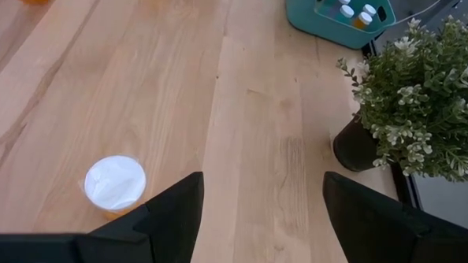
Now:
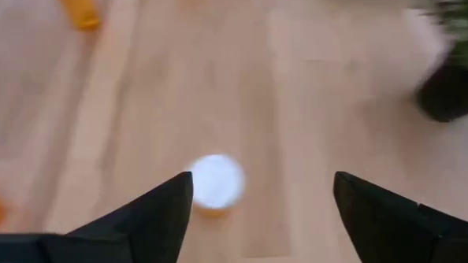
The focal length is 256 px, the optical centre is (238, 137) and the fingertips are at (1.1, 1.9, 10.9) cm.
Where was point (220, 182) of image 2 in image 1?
[123, 185]
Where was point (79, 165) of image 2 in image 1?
out of view
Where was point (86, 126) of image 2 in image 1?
out of view
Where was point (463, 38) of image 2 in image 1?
[364, 101]
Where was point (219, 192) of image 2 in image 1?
[119, 195]
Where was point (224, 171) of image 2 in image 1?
[133, 175]
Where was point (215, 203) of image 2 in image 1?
[111, 205]
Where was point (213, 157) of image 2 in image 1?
[125, 159]
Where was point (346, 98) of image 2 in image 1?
[274, 131]
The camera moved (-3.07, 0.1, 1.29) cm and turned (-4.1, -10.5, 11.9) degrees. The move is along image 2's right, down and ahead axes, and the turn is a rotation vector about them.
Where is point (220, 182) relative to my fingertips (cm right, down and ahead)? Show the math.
In image 1: (123, 185)
Lens distortion: small
Without the rotation = (123, 185) rotated by (4.1, 10.5, -11.9) degrees = (186, 180)
Disparity in x = 186 − 220 = -34 px
Pixels from centre = 186 − 238 = -52 px
Depth = (focal length × move right − pixels from centre × move ahead) / disparity = (256 × (-3.07) − (-52) × 1.29) / (-34) = (-785.92 − (-67.08)) / (-34) = -718.84 / (-34) = 21.1 cm
Right of the camera = (x − centre x) × depth / focal length = (220 − 238) × 21.1 / 256 = -1.5 cm
Down from the camera = (y − centre y) × depth / focal length = (182 − 137) × 21.1 / 256 = 3.7 cm
Offset = (right, down, depth) − fingertips = (-1.5, 3.7, 21.1) − (1.1, 1.9, 10.9) = (-2.6, 1.8, 10.2) cm
Between the fingers? no
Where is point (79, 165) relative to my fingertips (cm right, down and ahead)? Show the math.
In image 1: out of view, so can't triangulate
Depth ≈ 26.6 cm
Right of the camera = (x − centre x) × depth / focal length = (79 − 238) × 26.6 / 256 = -16.5 cm
Down from the camera = (y − centre y) × depth / focal length = (165 − 137) × 26.6 / 256 = 2.9 cm
Offset = (right, down, depth) − fingertips = (-16.5, 2.9, 26.6) − (1.1, 1.9, 10.9) = (-17.6, 1.0, 15.7) cm
Between the fingers? no
